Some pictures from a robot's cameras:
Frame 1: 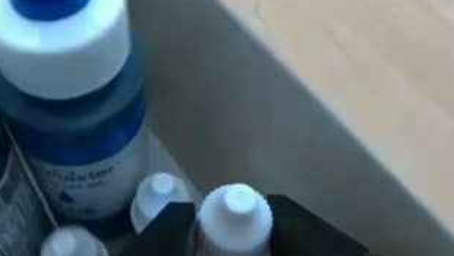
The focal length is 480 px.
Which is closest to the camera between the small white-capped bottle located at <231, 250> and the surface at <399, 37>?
small white-capped bottle located at <231, 250>
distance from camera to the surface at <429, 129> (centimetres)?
20.5
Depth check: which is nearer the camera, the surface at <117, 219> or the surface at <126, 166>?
surface at <126, 166>
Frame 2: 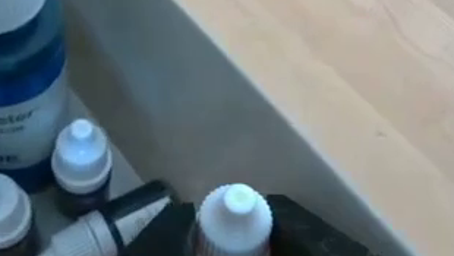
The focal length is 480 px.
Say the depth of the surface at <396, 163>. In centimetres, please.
21.3
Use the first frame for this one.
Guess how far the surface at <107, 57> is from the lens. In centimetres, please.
10.0
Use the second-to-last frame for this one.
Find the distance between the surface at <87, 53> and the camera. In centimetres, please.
9.4
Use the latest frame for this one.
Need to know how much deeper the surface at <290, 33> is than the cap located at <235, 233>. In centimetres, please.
14.8
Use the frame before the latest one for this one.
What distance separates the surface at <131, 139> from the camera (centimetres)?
12.5
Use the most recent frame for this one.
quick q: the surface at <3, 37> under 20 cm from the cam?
yes
